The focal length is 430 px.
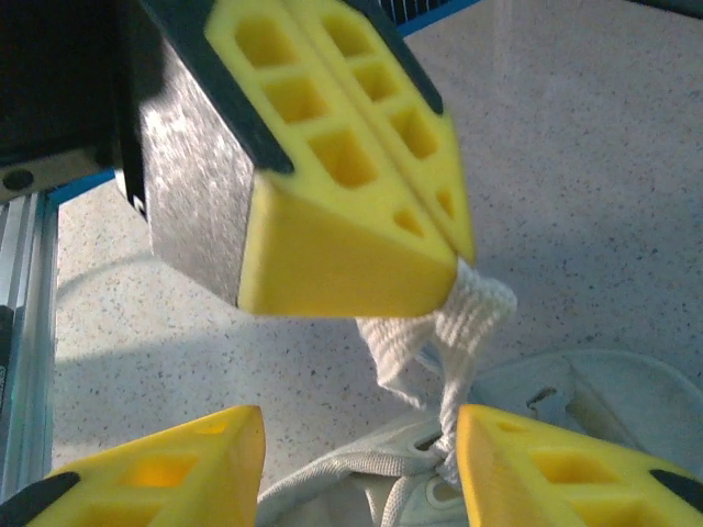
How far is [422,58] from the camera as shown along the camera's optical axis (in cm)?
52.9

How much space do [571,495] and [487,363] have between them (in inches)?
8.70

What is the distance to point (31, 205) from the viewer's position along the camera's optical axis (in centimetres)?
53.3

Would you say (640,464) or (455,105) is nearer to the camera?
(640,464)

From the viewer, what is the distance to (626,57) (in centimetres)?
43.3

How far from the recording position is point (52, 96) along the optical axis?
0.09 meters

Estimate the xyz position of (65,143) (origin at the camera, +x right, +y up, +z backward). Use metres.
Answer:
(-0.064, 0.028, -0.095)

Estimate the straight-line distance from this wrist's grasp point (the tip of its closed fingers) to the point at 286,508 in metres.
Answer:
0.11

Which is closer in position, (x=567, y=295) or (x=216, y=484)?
(x=216, y=484)

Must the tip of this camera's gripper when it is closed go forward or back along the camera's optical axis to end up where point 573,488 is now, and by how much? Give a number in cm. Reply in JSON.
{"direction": "back", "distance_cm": 3.4}

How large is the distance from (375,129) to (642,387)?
0.19 m

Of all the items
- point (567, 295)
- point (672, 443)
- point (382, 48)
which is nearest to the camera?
point (382, 48)

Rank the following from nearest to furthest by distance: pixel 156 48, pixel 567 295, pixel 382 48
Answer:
pixel 156 48 < pixel 382 48 < pixel 567 295

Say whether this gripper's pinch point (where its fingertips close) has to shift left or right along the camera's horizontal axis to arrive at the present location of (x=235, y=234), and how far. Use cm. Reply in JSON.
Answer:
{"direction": "left", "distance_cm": 2.1}

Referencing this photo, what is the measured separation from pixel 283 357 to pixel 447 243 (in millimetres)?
252

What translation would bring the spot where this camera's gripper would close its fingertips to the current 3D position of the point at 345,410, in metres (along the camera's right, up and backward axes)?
(-0.006, -0.056, -0.180)

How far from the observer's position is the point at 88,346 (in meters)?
0.36

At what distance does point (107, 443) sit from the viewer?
0.30 m

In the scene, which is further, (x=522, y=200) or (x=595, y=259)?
(x=522, y=200)

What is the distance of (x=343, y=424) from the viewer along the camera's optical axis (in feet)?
0.88

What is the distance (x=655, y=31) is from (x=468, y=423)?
0.55 m

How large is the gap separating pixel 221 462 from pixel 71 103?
0.256 ft

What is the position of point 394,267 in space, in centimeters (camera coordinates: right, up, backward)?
(0.7, 0.0, -7.1)

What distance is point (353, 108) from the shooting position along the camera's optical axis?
0.248ft

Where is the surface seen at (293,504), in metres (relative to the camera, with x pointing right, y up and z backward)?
(-0.025, -0.100, -0.180)

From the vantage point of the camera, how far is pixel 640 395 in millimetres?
191

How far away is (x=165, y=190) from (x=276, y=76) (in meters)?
0.03
